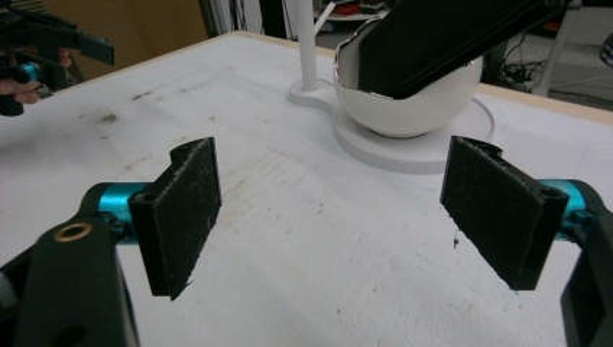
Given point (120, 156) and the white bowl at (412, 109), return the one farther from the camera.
point (120, 156)
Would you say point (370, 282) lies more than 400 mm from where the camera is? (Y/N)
N
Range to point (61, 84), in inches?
11.6 in
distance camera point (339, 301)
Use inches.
8.0 in
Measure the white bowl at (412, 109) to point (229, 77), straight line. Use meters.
0.347 m
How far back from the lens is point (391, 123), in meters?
0.282 m
